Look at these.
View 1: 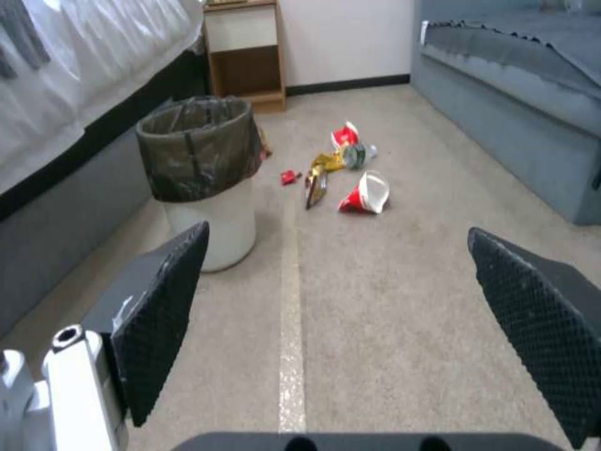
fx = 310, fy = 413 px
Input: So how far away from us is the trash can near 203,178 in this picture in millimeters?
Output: 612 millimeters
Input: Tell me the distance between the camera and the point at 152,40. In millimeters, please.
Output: 1033 millimeters
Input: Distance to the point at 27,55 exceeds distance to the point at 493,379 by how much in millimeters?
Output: 97 millimeters
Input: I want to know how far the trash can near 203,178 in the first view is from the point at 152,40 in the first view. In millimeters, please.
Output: 660 millimeters
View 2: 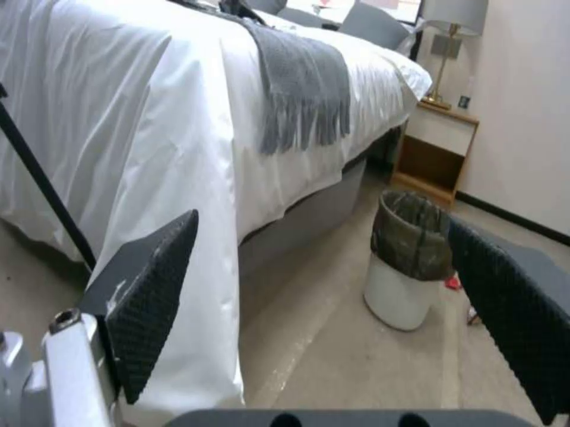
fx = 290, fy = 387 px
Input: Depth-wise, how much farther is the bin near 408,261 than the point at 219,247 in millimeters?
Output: 390 millimeters
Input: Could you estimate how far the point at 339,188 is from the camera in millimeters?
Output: 1203 millimeters
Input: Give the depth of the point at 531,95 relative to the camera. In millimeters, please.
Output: 1682 millimeters
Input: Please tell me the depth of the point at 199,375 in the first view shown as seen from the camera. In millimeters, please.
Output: 513 millimeters
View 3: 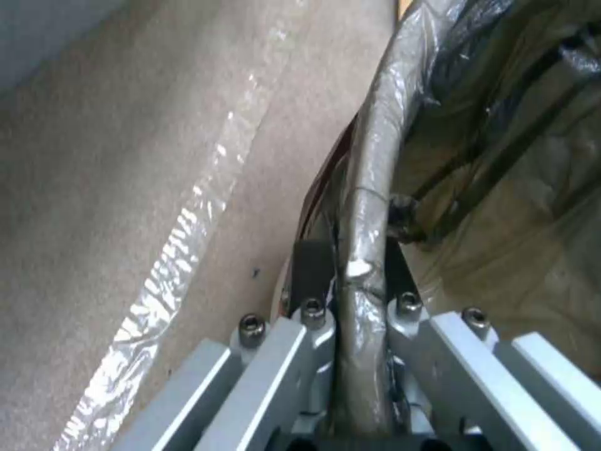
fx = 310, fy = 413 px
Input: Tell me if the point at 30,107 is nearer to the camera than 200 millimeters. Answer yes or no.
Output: no
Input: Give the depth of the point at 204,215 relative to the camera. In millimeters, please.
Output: 338 millimeters
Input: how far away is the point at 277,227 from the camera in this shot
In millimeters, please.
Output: 380 millimeters
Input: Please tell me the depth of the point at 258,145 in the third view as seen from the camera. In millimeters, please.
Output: 392 millimeters
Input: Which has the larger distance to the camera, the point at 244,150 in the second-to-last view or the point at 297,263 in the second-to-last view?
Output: the point at 297,263 in the second-to-last view
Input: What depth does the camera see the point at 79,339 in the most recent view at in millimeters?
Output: 262 millimeters
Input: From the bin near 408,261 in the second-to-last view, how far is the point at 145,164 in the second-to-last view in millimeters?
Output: 659 millimeters
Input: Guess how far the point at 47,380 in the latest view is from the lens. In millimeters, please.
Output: 247 millimeters
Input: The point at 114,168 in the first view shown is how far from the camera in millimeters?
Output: 892 millimeters
